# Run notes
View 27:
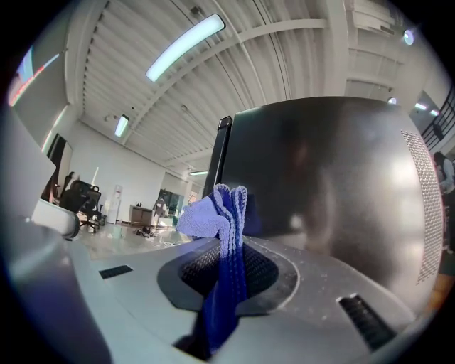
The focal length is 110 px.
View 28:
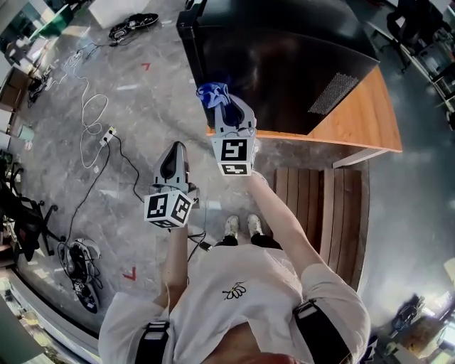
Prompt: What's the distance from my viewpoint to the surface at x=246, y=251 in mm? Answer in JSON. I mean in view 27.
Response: {"answer_mm": 86}

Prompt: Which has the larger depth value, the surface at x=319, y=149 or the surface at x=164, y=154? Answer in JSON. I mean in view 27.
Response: {"answer": "surface at x=164, y=154"}

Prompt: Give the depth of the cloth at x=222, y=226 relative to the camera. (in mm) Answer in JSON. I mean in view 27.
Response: {"answer_mm": 94}

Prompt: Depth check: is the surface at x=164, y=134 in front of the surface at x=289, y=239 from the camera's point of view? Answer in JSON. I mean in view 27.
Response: {"answer": false}

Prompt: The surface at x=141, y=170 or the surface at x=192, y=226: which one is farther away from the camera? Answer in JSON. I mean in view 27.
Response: {"answer": "surface at x=141, y=170"}

